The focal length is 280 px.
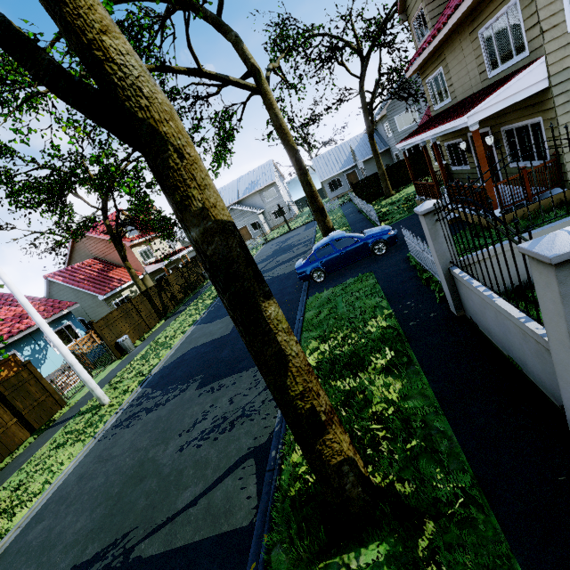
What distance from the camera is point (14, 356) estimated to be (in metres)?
15.8

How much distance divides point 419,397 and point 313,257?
835 cm

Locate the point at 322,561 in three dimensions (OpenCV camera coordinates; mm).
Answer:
(450, 3290, 3391)

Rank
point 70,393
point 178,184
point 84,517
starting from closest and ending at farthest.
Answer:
point 178,184 < point 84,517 < point 70,393

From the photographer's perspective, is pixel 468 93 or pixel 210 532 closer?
pixel 210 532

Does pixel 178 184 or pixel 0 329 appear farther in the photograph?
pixel 0 329

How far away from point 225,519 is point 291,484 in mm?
1184

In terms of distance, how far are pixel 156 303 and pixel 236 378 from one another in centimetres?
1481

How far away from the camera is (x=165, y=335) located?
16.4m

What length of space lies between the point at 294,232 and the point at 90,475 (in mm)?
27825

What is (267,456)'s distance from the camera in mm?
5266

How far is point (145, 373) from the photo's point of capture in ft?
40.7

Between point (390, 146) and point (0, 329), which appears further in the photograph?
point (390, 146)

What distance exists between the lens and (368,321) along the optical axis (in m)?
7.37

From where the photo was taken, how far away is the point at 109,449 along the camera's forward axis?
8070mm

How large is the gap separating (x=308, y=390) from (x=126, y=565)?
15.2 feet

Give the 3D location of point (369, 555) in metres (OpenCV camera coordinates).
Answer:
(0.95, 3.05, 3.21)

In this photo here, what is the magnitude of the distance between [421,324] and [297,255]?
1425cm

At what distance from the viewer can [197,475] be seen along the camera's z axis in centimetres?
562

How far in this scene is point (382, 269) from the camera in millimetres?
10312

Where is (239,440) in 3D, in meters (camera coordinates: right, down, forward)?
(-0.96, 3.25, 5.96)

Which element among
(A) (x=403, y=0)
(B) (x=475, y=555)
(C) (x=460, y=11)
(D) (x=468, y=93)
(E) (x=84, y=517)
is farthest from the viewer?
(A) (x=403, y=0)

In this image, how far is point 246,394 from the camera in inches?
289
